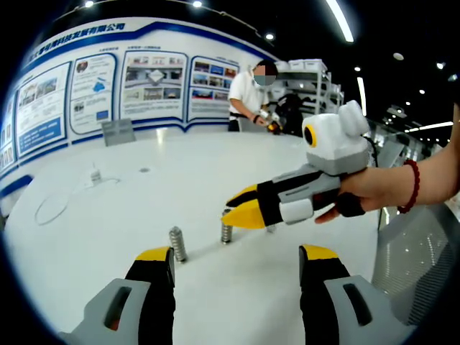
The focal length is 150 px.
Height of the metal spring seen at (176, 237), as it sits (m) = 0.058
